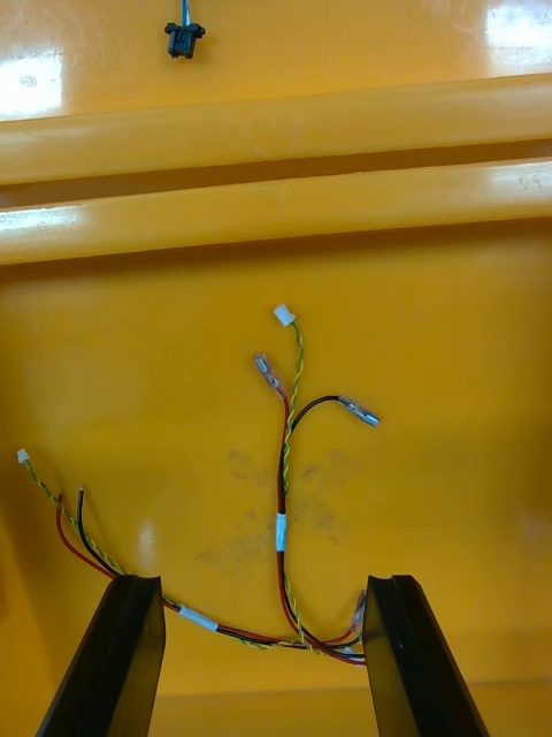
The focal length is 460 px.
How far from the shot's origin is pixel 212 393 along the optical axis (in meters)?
0.210

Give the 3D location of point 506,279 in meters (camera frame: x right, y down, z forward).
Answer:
(0.102, -0.038, 0.192)

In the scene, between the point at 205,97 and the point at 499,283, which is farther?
the point at 499,283

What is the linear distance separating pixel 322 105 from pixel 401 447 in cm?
15.6

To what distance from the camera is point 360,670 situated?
266 mm

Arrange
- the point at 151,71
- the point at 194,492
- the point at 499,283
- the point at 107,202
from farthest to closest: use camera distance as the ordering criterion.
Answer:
the point at 194,492 > the point at 499,283 > the point at 151,71 > the point at 107,202

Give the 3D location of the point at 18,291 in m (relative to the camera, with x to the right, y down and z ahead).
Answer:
(-0.107, -0.033, 0.195)

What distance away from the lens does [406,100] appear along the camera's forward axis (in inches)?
4.54

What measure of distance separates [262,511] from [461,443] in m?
0.104

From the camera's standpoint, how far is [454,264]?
7.48 inches

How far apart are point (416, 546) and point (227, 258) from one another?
176 mm

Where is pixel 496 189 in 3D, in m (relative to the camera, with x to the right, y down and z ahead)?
(0.062, -0.048, 0.121)

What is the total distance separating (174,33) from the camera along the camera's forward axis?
15.8cm

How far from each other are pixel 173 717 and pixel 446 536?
7.76 inches

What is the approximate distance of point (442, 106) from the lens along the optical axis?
0.115 metres

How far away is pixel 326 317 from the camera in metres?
0.198

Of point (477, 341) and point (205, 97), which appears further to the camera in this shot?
point (477, 341)

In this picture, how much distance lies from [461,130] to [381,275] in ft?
0.257

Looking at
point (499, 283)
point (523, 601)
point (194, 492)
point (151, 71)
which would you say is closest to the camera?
point (151, 71)

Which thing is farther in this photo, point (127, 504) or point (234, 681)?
point (234, 681)

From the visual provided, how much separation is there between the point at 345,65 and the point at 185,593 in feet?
0.858

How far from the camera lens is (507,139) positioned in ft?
0.386

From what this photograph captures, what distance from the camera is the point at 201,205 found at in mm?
123
